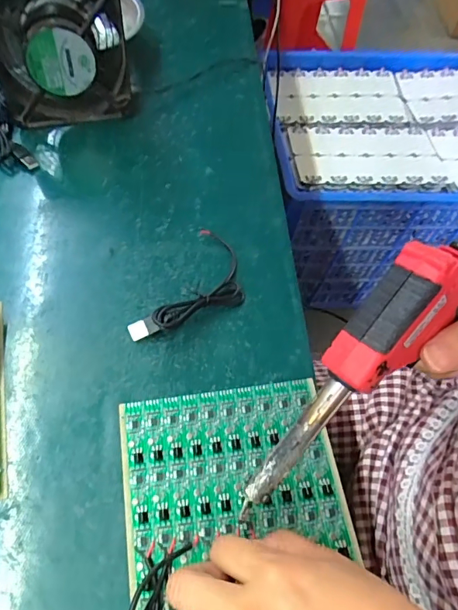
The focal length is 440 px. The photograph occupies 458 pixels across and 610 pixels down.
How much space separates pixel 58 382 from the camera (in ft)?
1.031

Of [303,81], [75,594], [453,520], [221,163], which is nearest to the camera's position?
[75,594]

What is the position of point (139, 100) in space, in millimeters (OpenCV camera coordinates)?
(-94, -212, 466)

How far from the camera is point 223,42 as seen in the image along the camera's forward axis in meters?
0.527

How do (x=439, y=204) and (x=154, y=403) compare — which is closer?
(x=154, y=403)

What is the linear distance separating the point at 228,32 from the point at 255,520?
52.9 centimetres

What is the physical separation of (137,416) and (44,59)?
0.327m

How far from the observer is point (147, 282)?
14.29 inches

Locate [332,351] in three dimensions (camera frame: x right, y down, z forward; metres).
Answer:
(0.055, 0.025, 0.239)

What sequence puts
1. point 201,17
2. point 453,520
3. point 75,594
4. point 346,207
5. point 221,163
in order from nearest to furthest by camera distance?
point 75,594 < point 453,520 < point 221,163 < point 201,17 < point 346,207

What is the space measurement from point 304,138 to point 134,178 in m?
0.620

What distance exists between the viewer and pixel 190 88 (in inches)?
19.06

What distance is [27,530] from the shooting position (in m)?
0.261

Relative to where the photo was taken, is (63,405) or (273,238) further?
(273,238)

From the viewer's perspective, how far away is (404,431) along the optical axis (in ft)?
1.328

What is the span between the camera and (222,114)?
1.556 feet

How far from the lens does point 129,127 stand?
45.3 cm

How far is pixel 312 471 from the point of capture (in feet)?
0.958

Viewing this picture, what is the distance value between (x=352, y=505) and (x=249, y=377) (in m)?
0.157

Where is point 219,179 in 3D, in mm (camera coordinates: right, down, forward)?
(-10, -118, 428)

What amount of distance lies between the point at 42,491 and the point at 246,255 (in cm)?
24.3

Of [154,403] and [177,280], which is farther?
[177,280]

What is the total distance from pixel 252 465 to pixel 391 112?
38.96 inches
